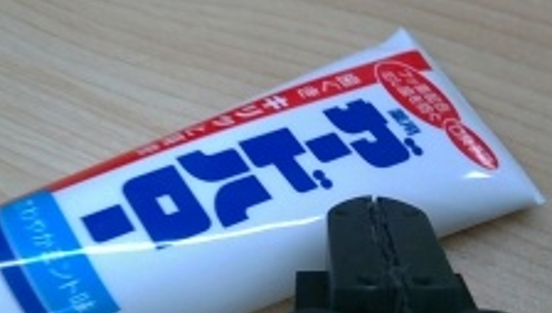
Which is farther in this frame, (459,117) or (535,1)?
(535,1)

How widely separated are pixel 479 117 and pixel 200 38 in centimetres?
8.7

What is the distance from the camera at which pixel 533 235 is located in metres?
0.12

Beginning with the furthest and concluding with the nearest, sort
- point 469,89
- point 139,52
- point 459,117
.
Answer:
point 139,52 > point 469,89 > point 459,117

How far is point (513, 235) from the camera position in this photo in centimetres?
12.5

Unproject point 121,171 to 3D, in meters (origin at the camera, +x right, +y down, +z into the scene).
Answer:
(-0.031, 0.003, 0.113)

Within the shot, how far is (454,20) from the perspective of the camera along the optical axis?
16.0cm

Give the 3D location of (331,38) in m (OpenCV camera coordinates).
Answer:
(0.017, -0.035, 0.163)

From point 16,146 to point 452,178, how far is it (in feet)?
0.40

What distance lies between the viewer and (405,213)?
0.10 metres

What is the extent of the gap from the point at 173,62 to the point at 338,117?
65 mm

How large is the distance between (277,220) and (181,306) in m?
0.03

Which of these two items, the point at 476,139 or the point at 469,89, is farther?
the point at 469,89

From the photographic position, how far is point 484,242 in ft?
0.41

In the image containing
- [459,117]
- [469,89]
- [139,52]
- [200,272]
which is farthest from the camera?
[139,52]

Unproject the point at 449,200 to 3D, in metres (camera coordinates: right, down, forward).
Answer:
(0.039, 0.010, 0.116)

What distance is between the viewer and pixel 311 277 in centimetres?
9.6

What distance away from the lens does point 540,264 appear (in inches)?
4.74

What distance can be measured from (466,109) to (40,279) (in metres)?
0.10

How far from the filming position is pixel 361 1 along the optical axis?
169 millimetres

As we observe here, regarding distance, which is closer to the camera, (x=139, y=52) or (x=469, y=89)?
(x=469, y=89)

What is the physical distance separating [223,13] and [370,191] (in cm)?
8.8

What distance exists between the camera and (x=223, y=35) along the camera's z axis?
0.558 ft
